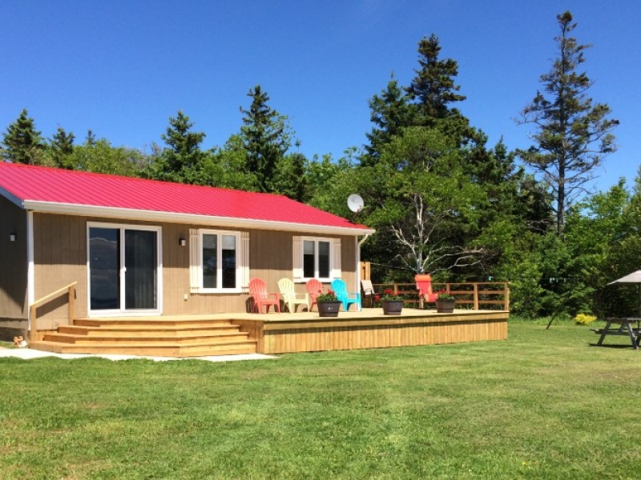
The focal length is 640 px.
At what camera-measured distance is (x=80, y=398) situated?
239 inches

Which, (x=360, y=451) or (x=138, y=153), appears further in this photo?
(x=138, y=153)

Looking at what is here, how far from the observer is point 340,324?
1133cm

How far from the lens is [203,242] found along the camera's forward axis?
12766mm

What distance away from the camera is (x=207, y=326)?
10.6 meters

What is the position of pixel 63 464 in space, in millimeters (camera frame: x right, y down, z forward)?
(-1652, 1446, 4098)

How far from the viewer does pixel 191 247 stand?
12.5 meters

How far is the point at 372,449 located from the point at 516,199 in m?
27.4

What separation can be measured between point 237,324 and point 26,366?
3630mm

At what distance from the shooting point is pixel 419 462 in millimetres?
4258

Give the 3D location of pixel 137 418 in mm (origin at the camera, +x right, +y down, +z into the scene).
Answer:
(-1531, 1497, 5324)

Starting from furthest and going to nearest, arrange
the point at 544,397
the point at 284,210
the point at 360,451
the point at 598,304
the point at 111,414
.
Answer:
1. the point at 598,304
2. the point at 284,210
3. the point at 544,397
4. the point at 111,414
5. the point at 360,451

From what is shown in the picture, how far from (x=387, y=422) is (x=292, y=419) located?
80cm

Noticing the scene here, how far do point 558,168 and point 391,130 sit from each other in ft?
26.7

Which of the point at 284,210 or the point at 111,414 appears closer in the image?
the point at 111,414

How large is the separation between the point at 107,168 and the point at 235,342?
2868 centimetres

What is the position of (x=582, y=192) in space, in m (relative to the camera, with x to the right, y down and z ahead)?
(12.47, -2.27, 30.34)

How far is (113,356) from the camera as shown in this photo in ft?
30.6

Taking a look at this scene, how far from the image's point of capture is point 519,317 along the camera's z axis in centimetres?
2311

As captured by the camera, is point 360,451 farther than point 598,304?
No

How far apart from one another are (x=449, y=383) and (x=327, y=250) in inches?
309

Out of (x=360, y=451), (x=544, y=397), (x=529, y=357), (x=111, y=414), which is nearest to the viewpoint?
(x=360, y=451)

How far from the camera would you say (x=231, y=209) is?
45.8 feet
